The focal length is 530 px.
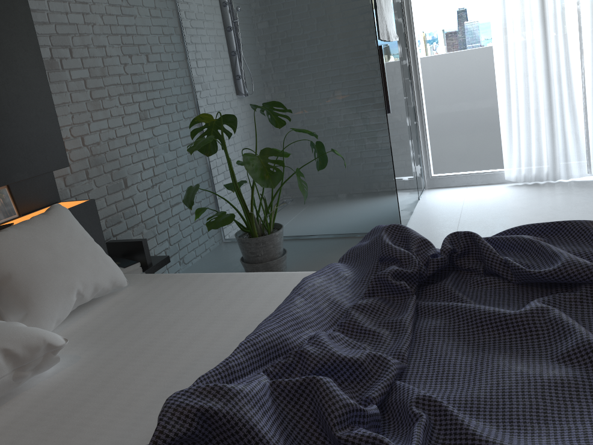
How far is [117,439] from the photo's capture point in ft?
4.18

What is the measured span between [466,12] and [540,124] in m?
1.08

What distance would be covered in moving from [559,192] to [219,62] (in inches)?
106

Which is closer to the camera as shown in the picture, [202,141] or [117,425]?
[117,425]

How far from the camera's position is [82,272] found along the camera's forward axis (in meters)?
2.02

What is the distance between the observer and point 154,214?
11.1 ft

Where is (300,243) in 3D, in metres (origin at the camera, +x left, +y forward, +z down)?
(-0.03, 3.84, 0.15)

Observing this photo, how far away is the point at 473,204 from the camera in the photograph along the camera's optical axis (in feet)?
13.3

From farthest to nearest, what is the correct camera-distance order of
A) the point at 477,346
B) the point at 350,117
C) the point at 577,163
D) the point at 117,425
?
the point at 577,163 > the point at 350,117 > the point at 117,425 > the point at 477,346

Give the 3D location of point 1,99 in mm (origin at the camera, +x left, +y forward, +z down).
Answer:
(1231, 2175, -512)

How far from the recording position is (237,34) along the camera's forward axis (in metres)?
3.60

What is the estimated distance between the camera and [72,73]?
2.78 meters

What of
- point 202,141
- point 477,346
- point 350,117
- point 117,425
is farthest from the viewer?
point 350,117

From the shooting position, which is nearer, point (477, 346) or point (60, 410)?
point (477, 346)

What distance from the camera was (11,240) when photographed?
1.90 m

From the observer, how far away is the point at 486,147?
4470 millimetres

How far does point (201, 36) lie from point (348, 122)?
4.06 feet

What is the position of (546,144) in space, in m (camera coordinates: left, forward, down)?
(-2.00, 4.21, -0.63)

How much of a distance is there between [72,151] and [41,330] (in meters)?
1.41

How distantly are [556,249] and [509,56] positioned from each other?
124 inches

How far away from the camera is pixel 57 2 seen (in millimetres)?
2694

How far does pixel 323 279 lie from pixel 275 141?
7.58ft

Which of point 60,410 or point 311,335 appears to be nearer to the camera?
point 311,335
